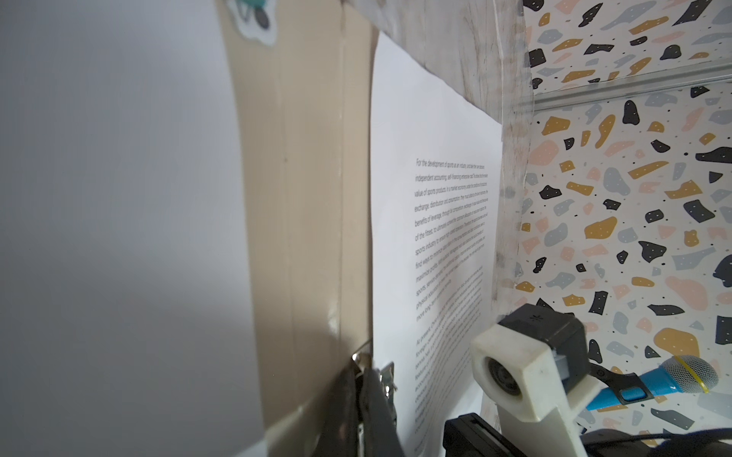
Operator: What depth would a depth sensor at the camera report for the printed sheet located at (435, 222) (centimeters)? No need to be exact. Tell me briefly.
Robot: It's roughly 15 centimetres from the lens.
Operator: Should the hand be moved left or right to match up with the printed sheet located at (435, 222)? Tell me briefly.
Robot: The printed sheet located at (435, 222)? right.
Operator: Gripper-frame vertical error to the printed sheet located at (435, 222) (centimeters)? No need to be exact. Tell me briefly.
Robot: 3 centimetres up in the tool frame.
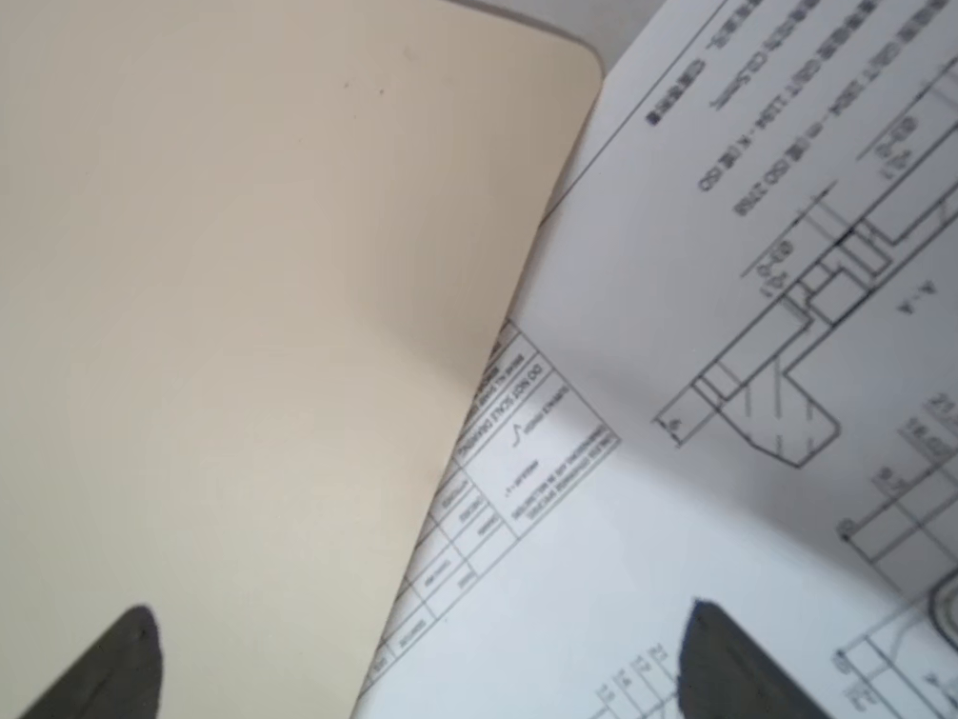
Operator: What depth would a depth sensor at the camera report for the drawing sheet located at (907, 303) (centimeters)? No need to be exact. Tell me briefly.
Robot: It's roughly 10 centimetres from the lens.
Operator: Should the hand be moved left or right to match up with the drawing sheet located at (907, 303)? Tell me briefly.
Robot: The drawing sheet located at (907, 303)? right.
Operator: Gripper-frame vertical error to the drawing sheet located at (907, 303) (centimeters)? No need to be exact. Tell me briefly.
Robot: 4 centimetres up in the tool frame.
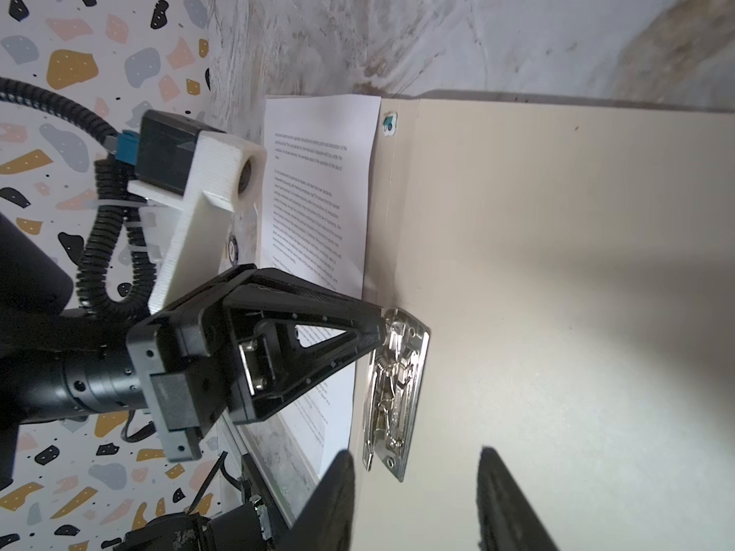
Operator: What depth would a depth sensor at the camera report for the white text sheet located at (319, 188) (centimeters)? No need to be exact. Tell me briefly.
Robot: It's roughly 27 centimetres from the lens.
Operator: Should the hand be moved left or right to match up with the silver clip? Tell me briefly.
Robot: The silver clip? left.
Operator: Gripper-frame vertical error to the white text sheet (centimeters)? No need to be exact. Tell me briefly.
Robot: 2 centimetres up in the tool frame.
